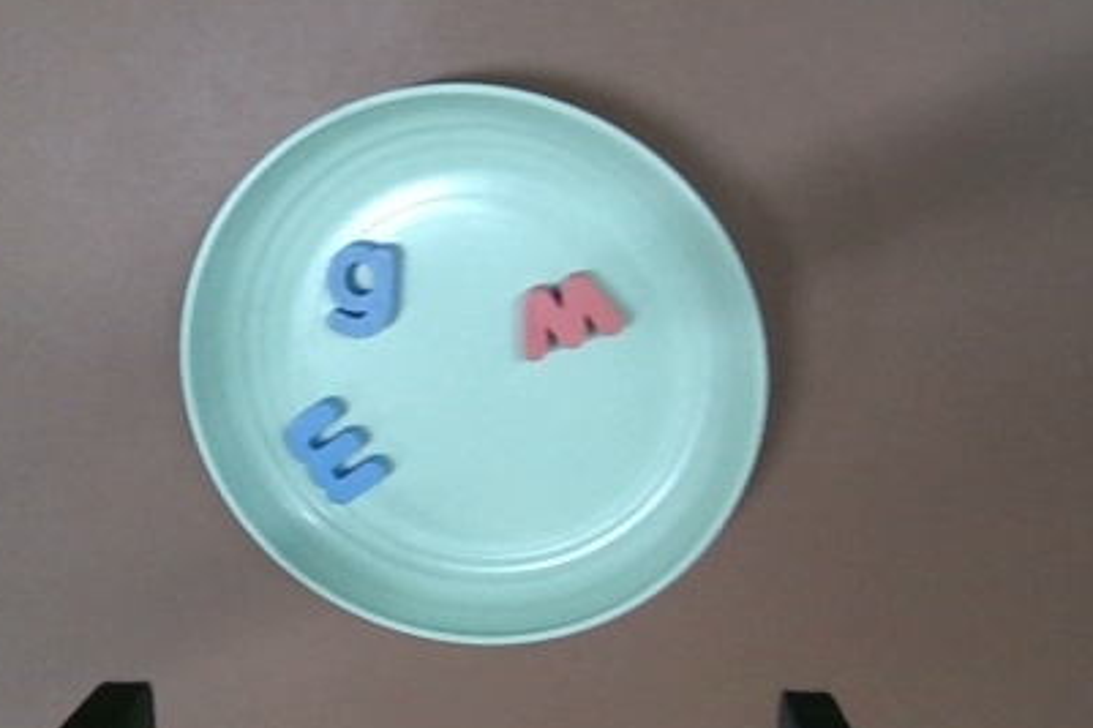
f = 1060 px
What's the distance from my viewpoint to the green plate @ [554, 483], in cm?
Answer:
39cm
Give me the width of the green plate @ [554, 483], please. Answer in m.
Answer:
0.20m
